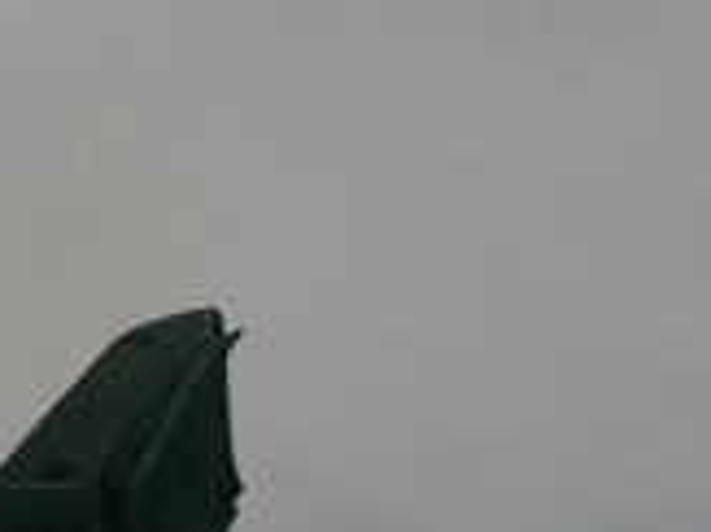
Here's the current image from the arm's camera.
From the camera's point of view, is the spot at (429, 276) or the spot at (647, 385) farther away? The spot at (429, 276).
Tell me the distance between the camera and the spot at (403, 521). ~17.7 cm.
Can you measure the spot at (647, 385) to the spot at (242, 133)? ~15.3 cm.
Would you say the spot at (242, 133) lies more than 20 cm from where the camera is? Yes.
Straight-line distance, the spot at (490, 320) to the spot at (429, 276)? ~2.2 cm.
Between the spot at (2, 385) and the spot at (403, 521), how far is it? ~10.5 cm.
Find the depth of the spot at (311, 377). ~21.1 cm.
